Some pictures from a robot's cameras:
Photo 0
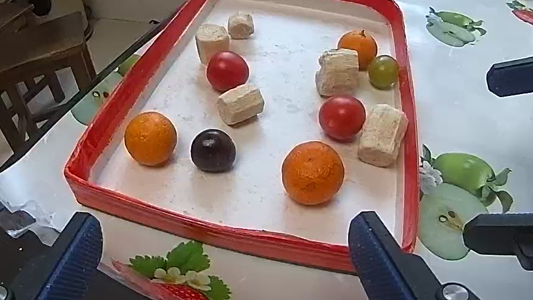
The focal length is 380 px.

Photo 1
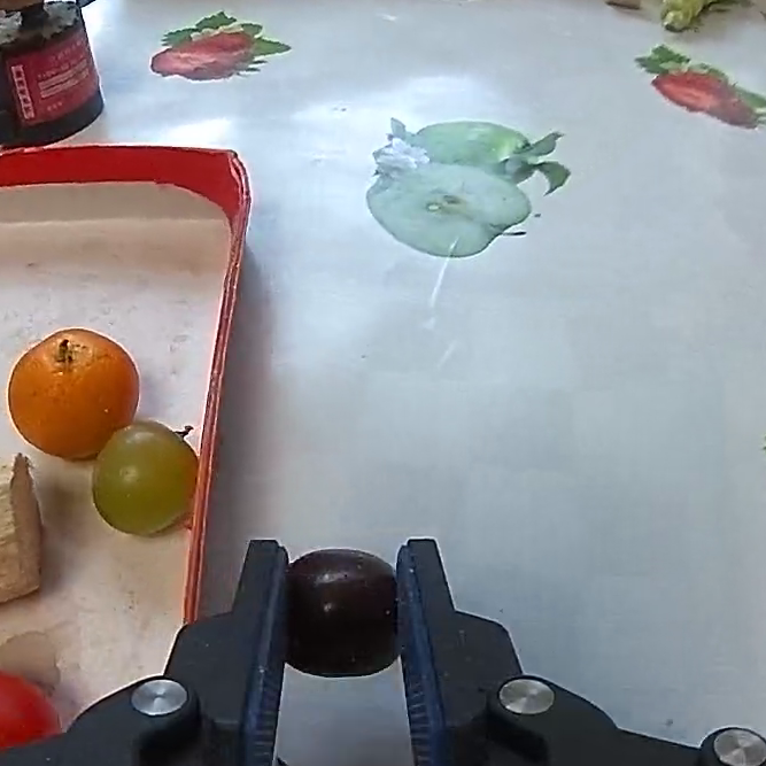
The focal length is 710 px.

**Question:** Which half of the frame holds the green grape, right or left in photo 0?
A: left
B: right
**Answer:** B

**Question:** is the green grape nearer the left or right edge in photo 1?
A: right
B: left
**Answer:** B

